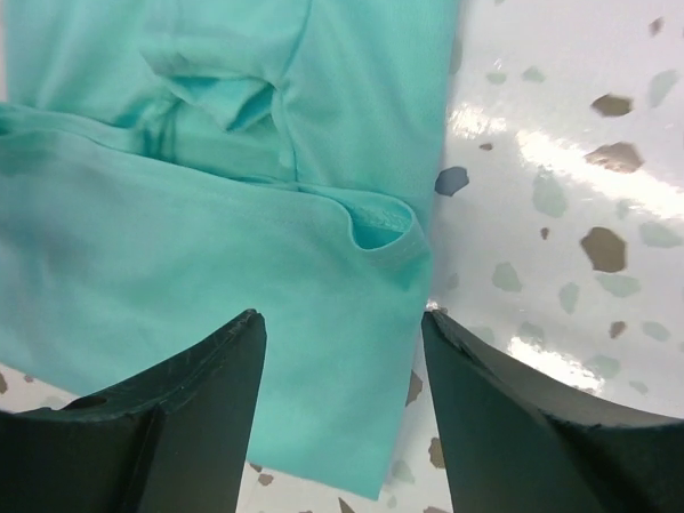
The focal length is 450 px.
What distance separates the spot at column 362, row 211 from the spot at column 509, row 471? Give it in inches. 5.7 in
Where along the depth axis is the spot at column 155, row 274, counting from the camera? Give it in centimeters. 23.4 cm
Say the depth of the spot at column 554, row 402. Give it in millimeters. 73 mm
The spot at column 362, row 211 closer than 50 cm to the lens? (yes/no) yes
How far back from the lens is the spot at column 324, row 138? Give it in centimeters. 21.5 cm
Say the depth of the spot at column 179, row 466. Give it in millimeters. 76 mm
